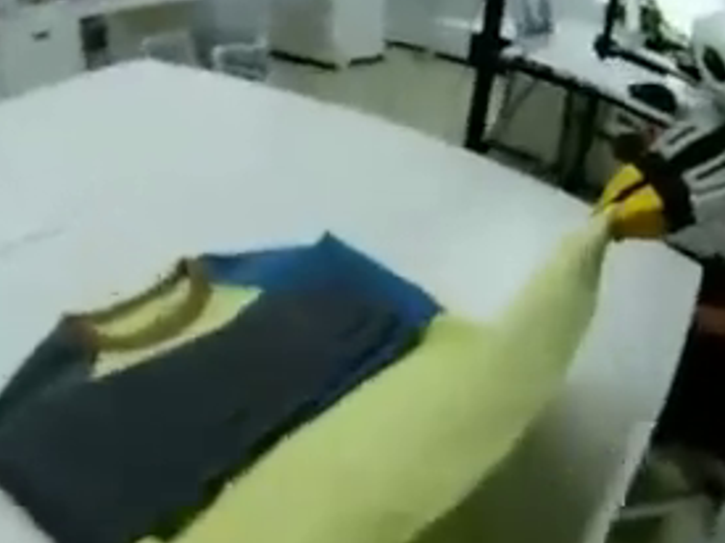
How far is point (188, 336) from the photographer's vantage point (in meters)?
0.401

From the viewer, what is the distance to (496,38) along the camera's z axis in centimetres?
89.1

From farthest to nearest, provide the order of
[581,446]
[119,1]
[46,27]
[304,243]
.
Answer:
[119,1]
[46,27]
[304,243]
[581,446]

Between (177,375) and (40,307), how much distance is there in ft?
0.546

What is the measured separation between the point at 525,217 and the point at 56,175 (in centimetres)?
58.1

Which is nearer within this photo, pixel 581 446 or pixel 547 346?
pixel 547 346

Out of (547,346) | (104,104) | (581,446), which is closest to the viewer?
(547,346)

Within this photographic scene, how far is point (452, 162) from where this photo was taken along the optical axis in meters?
0.762

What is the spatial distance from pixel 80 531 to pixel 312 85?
12.415ft

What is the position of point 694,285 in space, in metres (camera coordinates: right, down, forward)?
(0.405, -0.001, 0.591)

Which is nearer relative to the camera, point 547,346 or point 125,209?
point 547,346

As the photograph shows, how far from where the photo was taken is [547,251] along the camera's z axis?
58.6cm

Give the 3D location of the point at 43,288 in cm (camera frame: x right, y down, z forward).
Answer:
(-28.0, 0.8, 43.9)

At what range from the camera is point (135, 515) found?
26.4 centimetres

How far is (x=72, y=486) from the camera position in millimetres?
272

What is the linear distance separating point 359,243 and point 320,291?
0.360 feet

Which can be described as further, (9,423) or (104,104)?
(104,104)

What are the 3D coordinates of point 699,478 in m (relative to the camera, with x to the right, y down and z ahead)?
(0.918, 0.469, 1.201)

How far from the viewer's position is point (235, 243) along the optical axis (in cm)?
52.4

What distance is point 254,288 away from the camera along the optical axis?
45.7cm

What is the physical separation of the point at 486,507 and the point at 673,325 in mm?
326

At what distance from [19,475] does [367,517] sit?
0.263 meters

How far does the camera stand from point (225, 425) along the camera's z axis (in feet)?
1.066
